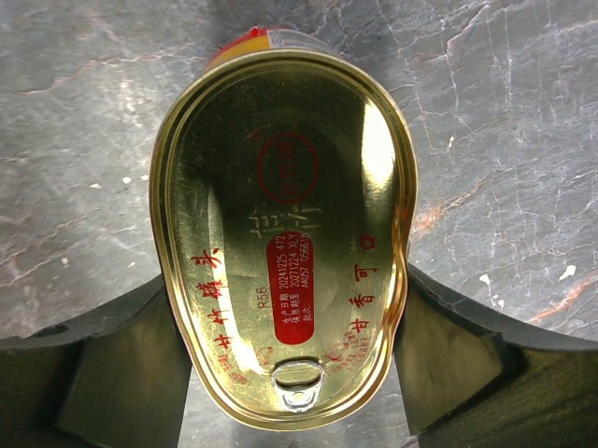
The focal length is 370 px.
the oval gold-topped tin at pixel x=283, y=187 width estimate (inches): 2.6
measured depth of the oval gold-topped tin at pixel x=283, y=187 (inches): 3.5
